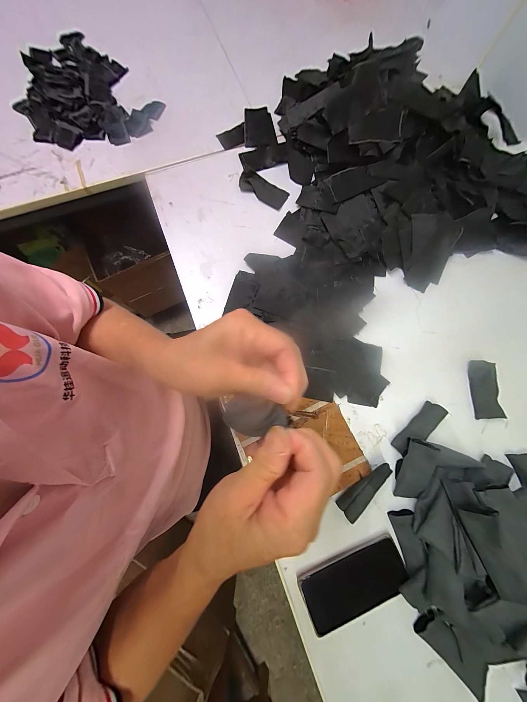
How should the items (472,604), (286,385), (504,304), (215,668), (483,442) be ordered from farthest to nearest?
(215,668), (504,304), (483,442), (472,604), (286,385)

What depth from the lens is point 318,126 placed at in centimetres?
48.8

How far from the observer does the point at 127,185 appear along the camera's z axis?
1.802ft

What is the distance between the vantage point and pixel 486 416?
0.39 m

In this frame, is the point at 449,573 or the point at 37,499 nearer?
the point at 37,499

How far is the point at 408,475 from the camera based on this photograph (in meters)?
0.35

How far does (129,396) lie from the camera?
25.8 cm

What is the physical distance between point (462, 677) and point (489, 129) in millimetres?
1023

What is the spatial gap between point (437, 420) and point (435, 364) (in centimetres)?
10.8

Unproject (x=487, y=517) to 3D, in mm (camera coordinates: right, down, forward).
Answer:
(278, 207, 278)

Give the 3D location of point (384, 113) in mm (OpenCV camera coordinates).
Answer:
(251, -493, 464)

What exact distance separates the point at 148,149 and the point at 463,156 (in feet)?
2.35

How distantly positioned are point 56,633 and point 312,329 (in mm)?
414

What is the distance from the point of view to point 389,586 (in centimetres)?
33.9

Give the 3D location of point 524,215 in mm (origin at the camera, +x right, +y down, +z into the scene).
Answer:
(550, -285, 473)

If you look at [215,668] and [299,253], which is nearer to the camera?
[299,253]

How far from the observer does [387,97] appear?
18.03 inches

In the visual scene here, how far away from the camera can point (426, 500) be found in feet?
1.14

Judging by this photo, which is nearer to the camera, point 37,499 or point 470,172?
point 37,499

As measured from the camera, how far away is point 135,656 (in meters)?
0.17

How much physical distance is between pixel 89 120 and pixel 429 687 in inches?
48.97

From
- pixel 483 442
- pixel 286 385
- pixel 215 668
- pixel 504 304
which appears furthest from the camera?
pixel 215 668

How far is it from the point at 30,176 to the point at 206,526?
0.81 m
